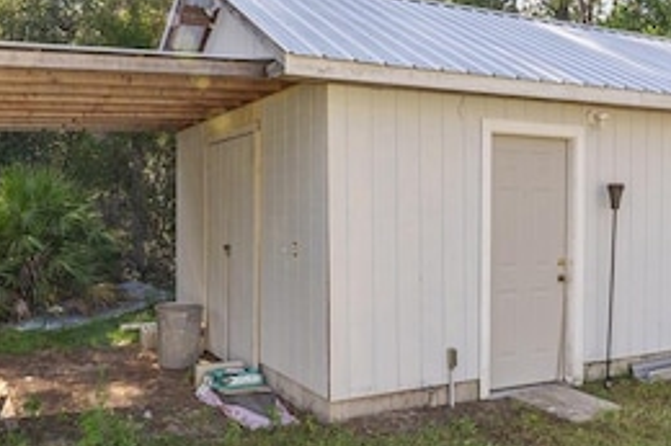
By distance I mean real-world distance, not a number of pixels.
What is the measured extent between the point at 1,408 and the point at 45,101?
2.34 metres

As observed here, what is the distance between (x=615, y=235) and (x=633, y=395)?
4.19ft

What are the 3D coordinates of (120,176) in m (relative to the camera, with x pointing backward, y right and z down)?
(-11.26, -3.54, -0.76)

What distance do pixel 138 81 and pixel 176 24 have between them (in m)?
2.69

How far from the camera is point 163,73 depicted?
4.31 m

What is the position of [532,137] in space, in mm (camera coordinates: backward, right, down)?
(-5644, 1478, -661)

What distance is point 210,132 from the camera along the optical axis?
6.77 meters

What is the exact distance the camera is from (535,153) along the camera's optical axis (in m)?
5.66

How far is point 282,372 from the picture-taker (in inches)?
213

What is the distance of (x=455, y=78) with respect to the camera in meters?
4.89

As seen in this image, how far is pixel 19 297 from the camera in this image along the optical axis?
26.9 feet

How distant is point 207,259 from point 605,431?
394 cm

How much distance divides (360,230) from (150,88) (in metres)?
1.86

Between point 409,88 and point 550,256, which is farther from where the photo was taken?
point 550,256

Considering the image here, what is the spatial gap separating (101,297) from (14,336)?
167 centimetres

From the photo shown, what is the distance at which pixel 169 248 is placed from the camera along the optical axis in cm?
1146

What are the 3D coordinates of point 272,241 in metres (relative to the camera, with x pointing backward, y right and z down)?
(-5.52, -0.52, 0.13)

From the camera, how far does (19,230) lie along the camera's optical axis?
8.03m

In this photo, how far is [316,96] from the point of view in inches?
188

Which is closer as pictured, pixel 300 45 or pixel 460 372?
pixel 300 45
